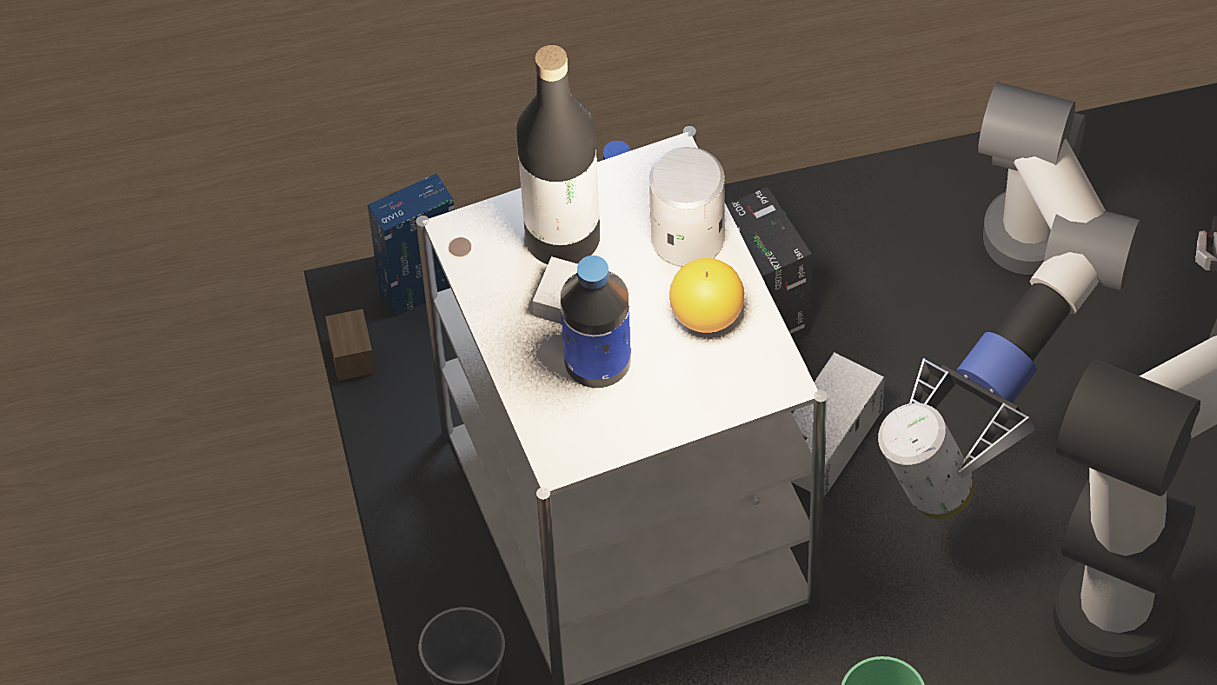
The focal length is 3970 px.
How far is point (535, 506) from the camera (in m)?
3.988
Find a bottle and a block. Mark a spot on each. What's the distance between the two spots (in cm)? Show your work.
Bottle: pixel (595, 324), depth ≈ 380.3 cm
Block: pixel (350, 344), depth ≈ 437.4 cm
Gap in the image plane ≈ 27.2 cm
Depth gap = 437.4 − 380.3 = 57.1 cm
Distance = √(gap in the image plane² + depth gap²) = √(27.2² + 57.1²) = 63.2 cm
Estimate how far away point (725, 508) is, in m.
4.138
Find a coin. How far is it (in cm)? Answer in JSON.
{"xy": [460, 247], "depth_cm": 399.1}
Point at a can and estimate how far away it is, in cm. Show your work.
Location: (687, 205)
Edge pixels: (687, 147), (687, 262)
Span in the image = 262 − 147 = 115 px
Physical span ≈ 12.0 cm
Distance from the camera = focal length × physical span ÷ span in the image = 3970 × 12.0 ÷ 115 = 414.3 cm
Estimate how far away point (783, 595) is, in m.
4.236
